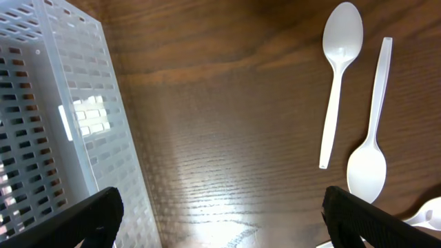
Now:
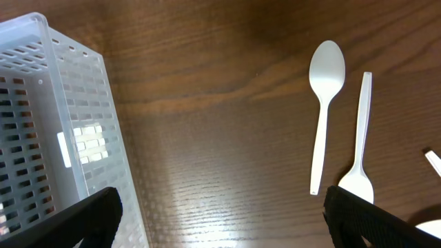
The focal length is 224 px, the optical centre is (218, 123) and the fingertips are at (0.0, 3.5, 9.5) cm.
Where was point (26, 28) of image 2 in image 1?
out of view
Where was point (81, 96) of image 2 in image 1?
[79, 64]
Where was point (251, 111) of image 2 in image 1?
[259, 81]
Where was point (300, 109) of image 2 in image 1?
[311, 78]
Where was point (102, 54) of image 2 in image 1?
[100, 21]
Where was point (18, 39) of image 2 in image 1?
[8, 1]
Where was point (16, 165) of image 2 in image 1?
[18, 137]
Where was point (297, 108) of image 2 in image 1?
[309, 77]
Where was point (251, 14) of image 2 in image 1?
out of view
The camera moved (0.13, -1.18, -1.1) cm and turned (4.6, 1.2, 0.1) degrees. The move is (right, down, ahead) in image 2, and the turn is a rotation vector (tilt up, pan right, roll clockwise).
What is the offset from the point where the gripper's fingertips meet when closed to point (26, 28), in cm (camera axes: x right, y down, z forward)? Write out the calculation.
Same point in image 1: out of view, so can't triangulate
Estimated depth ~ 18.7 cm
Right of the camera ~ -16.2 cm
Down from the camera ~ -8.0 cm
From the fingertips = (right, down, depth) - fingertips = (-16.2, -8.0, 18.7) - (0.0, 3.5, 9.5) = (-16.2, -11.5, 9.2) cm
Between the fingers? no
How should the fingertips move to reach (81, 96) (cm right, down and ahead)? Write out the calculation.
Same point in image 1: (79, 64)
Lens distortion: small
With the camera's turn undone = (79, 64) rotated by (-4.6, -1.2, -0.1) degrees = (75, 82)
Shift in y = 82 - 96 = -14 px
Pixels from centre = 82 - 123 = -41 px
Depth = (focal length * move down - pixels from centre * move ahead) / shift = (224 * (-1.18) - (-41) * (-1.1)) / (-14) = (-264.32 - 45.1) / (-14) = -309.42 / (-14) = 22.1 cm
Right of the camera = (x - centre x) * depth / focal length = (81 - 218) * 22.1 / 224 = -13.5 cm
Down from the camera = (y - centre y) * depth / focal length = (96 - 123) * 22.1 / 224 = -2.7 cm
From the fingertips = (right, down, depth) - fingertips = (-13.5, -2.7, 22.1) - (0.0, 3.5, 9.5) = (-13.5, -6.2, 12.6) cm
Between the fingers? no
